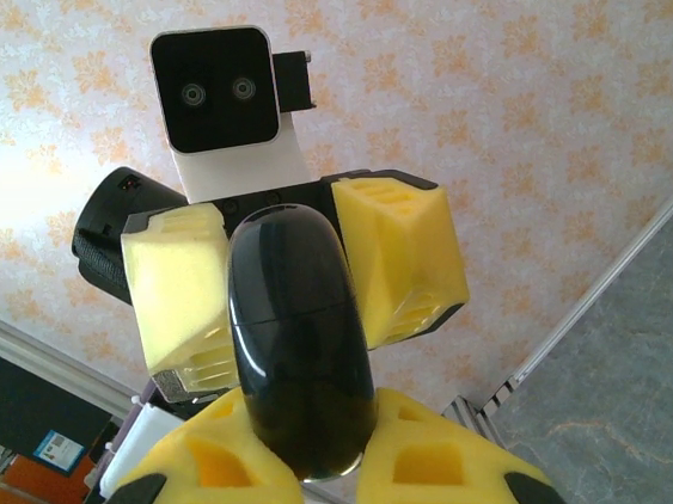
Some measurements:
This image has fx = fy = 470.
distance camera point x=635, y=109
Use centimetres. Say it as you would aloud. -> Sixty-four centimetres.
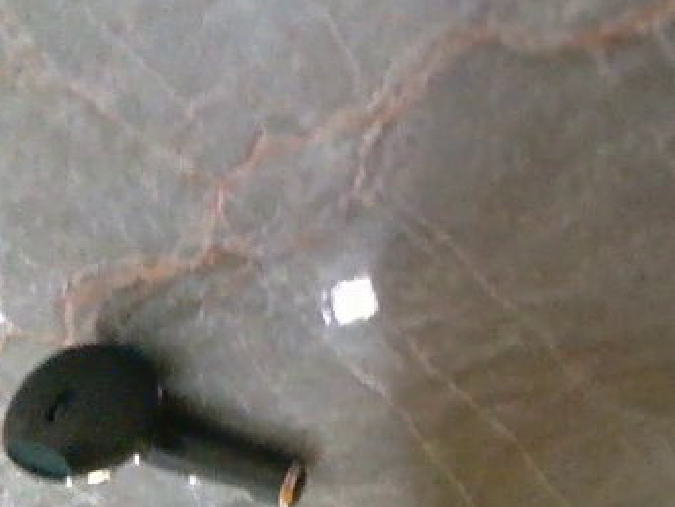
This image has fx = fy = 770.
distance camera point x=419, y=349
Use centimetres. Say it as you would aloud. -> Seven centimetres.
